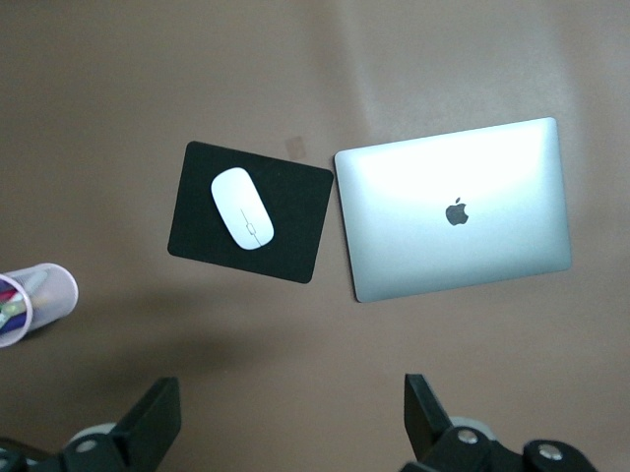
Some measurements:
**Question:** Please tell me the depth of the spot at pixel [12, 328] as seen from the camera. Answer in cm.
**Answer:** 46.3

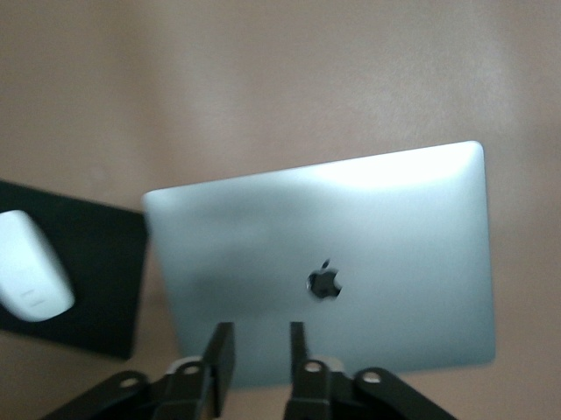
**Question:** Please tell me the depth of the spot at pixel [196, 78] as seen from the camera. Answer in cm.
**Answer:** 29.8

